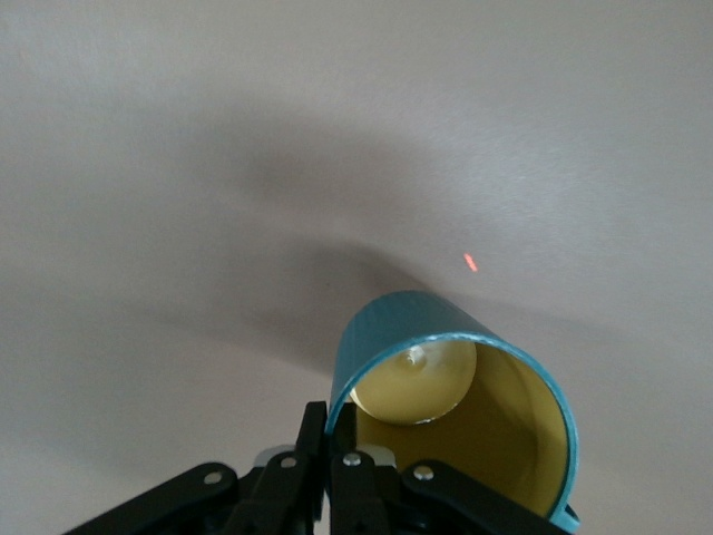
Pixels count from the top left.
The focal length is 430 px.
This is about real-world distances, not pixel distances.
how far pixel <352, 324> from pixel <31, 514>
That's roughly 10.7 inches.
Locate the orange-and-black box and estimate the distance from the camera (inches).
I don't see an orange-and-black box.
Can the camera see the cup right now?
yep
